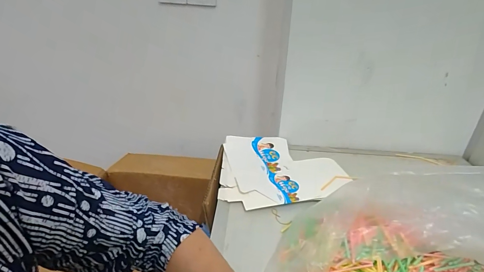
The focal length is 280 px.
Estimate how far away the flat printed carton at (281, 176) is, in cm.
65.8
